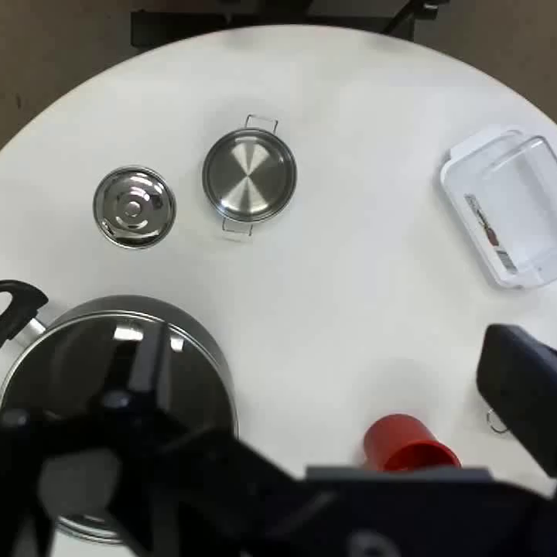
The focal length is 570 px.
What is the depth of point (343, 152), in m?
0.643
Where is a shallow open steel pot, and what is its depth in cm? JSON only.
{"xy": [250, 177], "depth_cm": 62.8}
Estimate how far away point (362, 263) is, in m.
0.664
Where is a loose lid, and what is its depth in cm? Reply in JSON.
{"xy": [134, 207], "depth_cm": 65.2}
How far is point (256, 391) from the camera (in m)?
0.699
